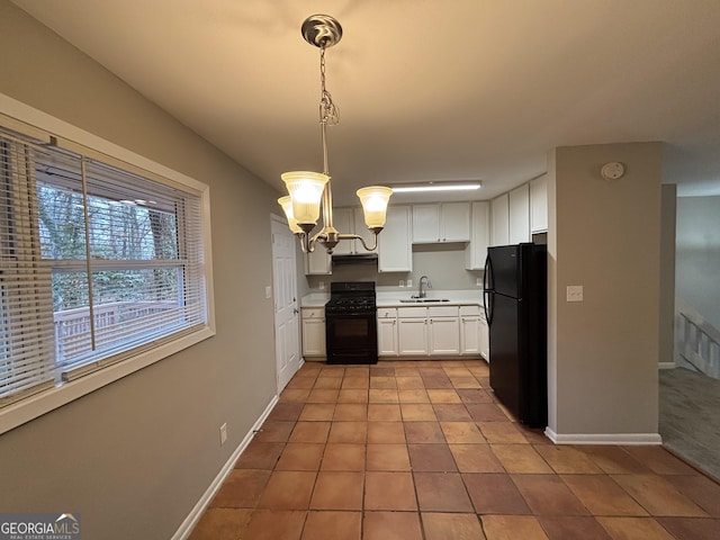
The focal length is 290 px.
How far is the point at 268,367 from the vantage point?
301cm

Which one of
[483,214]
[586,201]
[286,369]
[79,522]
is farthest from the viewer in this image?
[483,214]

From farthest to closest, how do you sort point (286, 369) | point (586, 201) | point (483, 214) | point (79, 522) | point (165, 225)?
point (483, 214), point (286, 369), point (586, 201), point (165, 225), point (79, 522)

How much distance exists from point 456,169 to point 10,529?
3.33 m

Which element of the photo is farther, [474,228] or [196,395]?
[474,228]

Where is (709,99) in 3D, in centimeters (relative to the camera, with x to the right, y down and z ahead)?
(192, -93, 161)

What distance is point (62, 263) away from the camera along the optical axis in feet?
3.45

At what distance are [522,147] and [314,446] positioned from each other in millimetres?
2924

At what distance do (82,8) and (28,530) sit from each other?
5.62 feet

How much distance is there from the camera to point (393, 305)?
428 centimetres

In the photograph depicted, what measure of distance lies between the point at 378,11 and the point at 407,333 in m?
3.80

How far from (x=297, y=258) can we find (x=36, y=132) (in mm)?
3408

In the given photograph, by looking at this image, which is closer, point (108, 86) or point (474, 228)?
point (108, 86)

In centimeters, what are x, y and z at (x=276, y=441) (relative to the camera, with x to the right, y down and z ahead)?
(-71, 146, 249)

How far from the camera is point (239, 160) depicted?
7.86 ft

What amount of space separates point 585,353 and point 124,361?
3.05m

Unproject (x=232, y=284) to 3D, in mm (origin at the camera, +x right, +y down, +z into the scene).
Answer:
(-994, 110, 2279)

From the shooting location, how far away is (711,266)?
13.4ft

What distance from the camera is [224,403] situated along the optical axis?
6.97ft

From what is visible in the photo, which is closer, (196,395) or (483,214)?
(196,395)

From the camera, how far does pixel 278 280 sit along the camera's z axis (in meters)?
3.44

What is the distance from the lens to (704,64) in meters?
1.31

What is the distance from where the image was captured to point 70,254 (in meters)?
1.09
